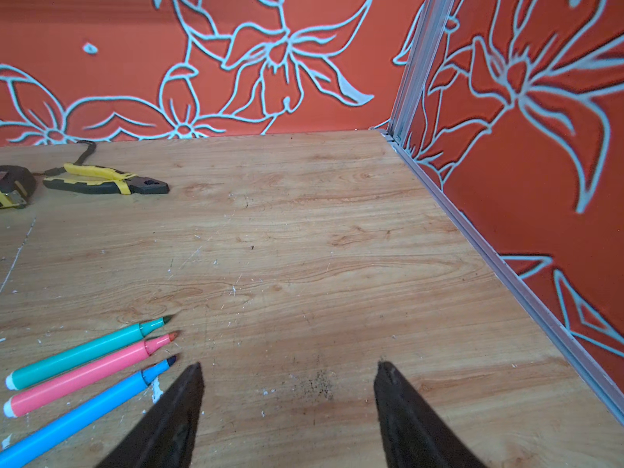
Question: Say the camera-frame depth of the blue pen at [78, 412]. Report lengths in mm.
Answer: 184

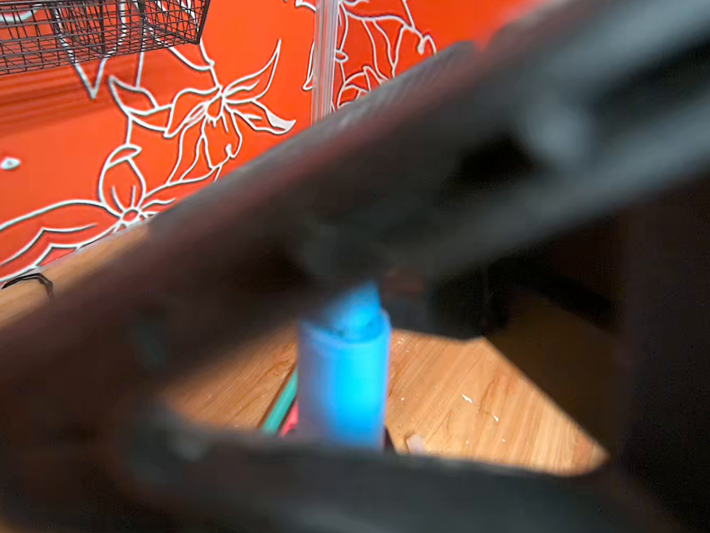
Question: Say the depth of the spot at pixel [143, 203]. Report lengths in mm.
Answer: 591

